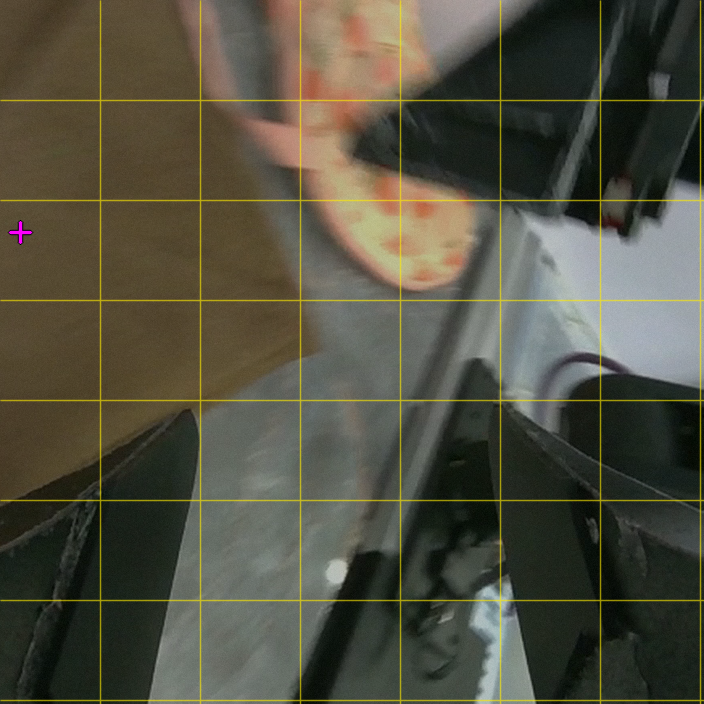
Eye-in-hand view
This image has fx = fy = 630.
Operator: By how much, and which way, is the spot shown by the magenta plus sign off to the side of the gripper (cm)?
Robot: 12.2 centimeters to the left
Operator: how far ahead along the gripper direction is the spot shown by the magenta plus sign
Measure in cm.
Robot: approx. 10.4 centimeters
